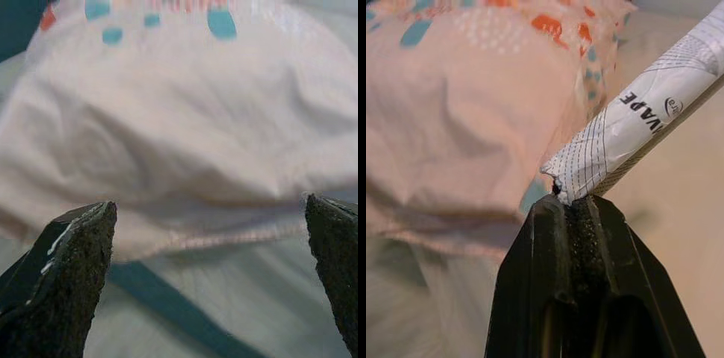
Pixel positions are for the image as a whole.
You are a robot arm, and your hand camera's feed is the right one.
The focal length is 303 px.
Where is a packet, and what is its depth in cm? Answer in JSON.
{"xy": [655, 112], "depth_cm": 8.6}
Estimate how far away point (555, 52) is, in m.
0.278
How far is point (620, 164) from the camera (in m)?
0.091
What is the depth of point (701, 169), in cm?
33.2
